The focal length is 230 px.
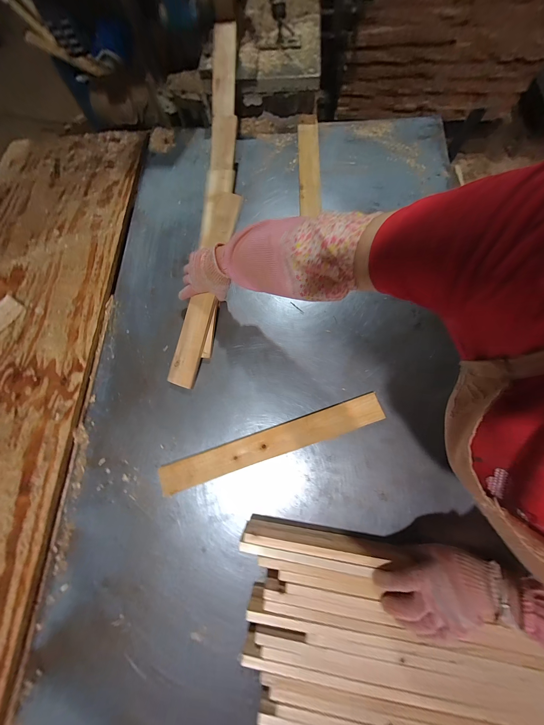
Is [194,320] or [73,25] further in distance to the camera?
[73,25]

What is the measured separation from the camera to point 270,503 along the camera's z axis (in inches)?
18.89

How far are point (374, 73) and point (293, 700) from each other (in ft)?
7.282

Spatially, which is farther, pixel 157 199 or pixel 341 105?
pixel 341 105

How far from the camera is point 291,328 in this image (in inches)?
22.60

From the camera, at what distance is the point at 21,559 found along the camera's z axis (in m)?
0.447

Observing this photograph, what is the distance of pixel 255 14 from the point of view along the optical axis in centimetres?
69.8

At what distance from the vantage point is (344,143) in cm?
68.3

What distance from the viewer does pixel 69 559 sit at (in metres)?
0.464

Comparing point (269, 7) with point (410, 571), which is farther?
point (269, 7)

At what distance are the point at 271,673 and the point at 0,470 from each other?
25.70 inches

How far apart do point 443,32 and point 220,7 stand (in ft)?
3.556

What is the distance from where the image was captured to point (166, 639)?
427 millimetres

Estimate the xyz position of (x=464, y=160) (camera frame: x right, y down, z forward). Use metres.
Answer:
(1.114, -1.166, 1.324)

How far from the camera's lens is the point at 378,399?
1.680 ft

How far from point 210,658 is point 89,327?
2.414ft

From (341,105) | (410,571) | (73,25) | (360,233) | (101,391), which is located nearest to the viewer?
(360,233)

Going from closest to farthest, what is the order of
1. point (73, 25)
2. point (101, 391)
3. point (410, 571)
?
point (410, 571), point (101, 391), point (73, 25)

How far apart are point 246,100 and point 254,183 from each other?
262 millimetres

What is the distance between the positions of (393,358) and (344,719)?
60.3 cm

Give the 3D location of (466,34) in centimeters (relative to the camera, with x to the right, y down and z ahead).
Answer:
(87.8, -148.3, 103.5)

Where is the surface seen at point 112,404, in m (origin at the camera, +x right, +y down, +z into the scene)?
(-0.374, 0.098, 0.536)

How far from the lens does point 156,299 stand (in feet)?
2.015
